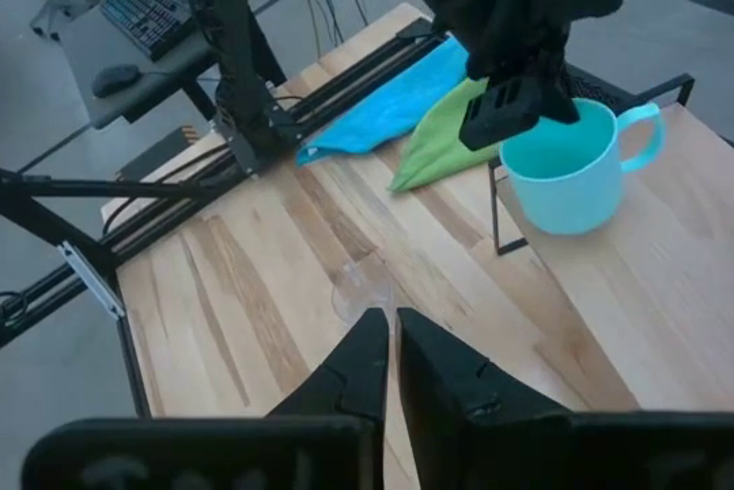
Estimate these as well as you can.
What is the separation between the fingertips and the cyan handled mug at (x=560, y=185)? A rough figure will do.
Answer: 29 cm
